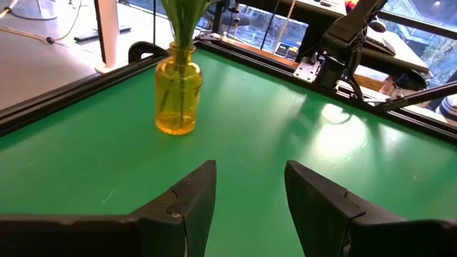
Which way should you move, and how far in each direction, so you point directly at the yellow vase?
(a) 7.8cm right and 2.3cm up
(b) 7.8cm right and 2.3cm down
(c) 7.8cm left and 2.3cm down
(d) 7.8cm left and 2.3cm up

d

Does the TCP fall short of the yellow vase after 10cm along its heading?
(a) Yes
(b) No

a

